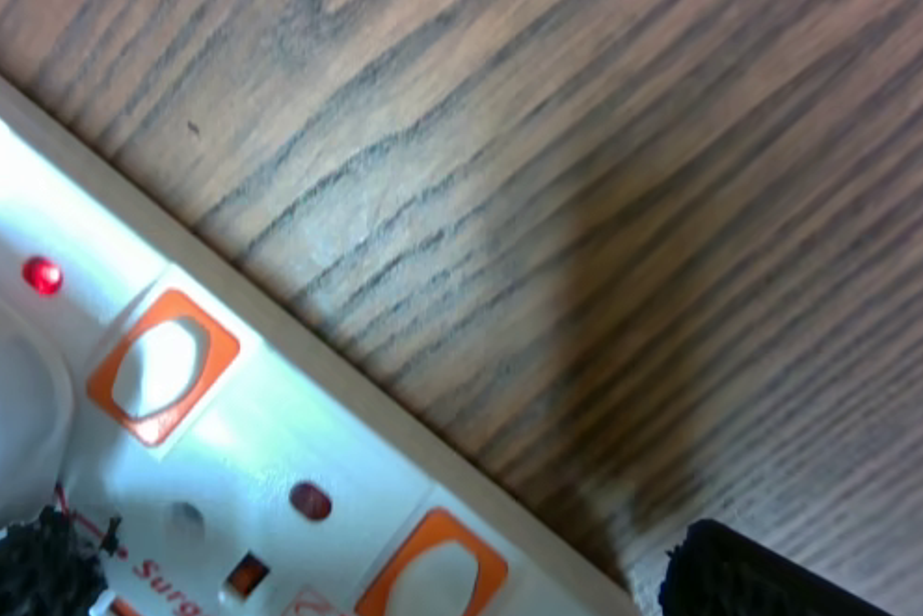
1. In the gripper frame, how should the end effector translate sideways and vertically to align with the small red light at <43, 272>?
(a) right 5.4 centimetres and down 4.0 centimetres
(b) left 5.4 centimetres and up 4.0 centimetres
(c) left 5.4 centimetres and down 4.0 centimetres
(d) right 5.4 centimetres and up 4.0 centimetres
(b)
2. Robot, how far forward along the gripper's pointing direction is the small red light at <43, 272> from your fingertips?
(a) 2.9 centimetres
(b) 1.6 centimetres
(b)
